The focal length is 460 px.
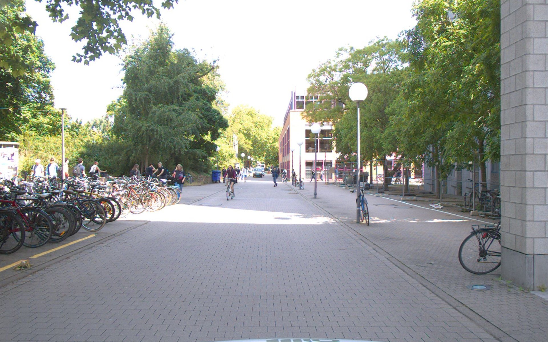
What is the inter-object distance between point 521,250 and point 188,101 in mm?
42339

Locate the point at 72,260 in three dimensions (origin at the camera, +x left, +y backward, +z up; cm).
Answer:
(347, -777, -149)

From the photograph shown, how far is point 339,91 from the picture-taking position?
139 feet

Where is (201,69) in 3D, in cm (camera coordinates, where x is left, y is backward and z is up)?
(702, -4177, 858)

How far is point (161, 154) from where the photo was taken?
33648 mm

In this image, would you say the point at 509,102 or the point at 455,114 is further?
the point at 455,114

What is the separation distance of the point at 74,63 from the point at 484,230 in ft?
26.7

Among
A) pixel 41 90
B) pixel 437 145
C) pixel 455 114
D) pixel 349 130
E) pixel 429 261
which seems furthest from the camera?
pixel 41 90

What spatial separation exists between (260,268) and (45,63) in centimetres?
3795

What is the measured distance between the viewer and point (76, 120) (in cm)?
4497

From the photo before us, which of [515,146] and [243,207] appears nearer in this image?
[515,146]

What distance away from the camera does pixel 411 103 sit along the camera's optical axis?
14143mm

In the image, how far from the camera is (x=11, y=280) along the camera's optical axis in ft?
20.6

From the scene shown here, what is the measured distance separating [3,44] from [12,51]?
686mm

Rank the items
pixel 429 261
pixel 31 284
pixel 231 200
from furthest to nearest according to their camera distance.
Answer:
1. pixel 231 200
2. pixel 429 261
3. pixel 31 284

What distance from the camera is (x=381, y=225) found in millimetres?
12944

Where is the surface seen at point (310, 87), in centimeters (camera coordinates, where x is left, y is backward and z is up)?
(-357, -5091, 848)

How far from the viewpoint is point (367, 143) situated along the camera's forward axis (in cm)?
2809

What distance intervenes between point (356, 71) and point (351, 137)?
1409 centimetres

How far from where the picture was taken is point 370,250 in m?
9.20

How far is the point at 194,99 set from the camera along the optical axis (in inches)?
1813

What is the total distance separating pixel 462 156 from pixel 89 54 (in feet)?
32.3

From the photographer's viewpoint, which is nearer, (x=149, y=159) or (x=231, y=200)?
(x=231, y=200)
